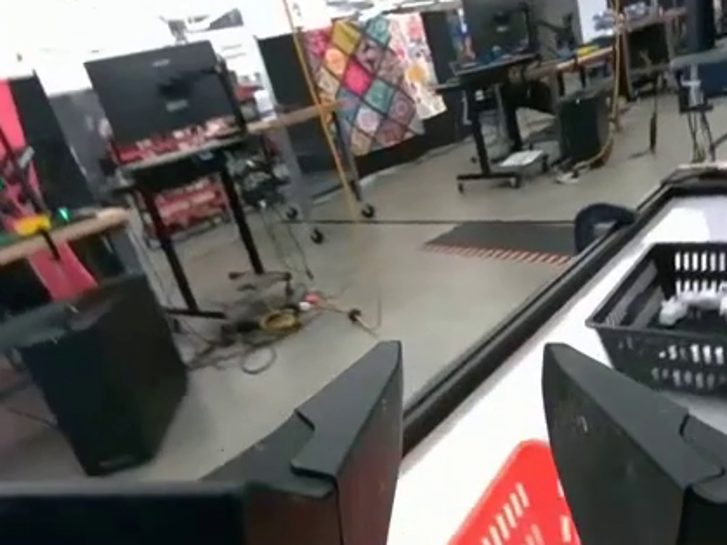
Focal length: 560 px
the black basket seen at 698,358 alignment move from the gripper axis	16.0 cm to the right, 11.4 cm down
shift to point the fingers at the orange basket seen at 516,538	3.3 cm to the right, 15.1 cm down
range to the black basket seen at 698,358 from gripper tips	28.8 cm
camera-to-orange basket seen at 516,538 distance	26.1 cm
